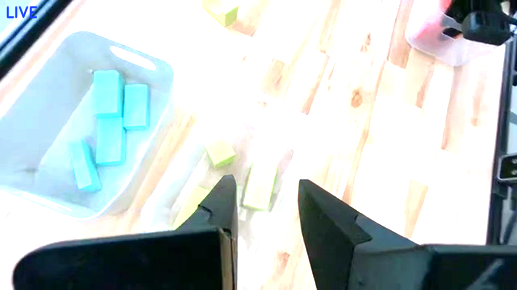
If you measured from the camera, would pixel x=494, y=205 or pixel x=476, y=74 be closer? Pixel x=494, y=205
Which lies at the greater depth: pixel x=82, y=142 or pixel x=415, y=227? Pixel x=415, y=227
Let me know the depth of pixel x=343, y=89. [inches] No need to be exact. Roughly 17 inches
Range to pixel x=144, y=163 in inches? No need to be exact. Roughly 12 inches
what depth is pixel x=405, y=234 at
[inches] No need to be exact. Roughly 15 inches
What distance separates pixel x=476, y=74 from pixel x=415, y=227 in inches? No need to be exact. Roughly 13 inches
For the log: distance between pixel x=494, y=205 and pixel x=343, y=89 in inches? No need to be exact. Roughly 12 inches
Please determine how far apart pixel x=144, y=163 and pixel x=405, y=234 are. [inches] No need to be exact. Roughly 15 inches
